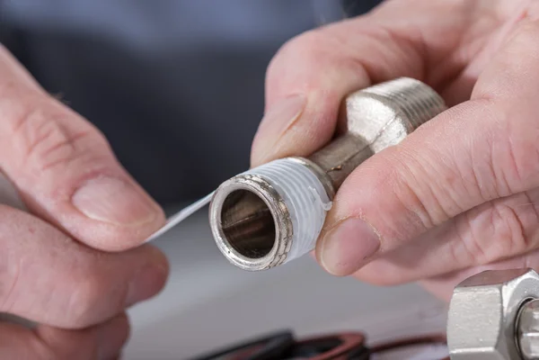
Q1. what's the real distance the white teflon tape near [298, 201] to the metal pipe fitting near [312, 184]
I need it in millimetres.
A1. 10 mm

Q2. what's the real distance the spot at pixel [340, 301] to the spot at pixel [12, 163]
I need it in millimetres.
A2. 112 mm

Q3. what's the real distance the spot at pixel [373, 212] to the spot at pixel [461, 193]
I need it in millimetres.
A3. 20 mm

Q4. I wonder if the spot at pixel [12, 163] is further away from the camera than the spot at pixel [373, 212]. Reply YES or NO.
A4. YES

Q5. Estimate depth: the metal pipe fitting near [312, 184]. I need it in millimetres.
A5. 228 mm

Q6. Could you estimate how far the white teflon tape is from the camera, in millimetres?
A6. 219 mm

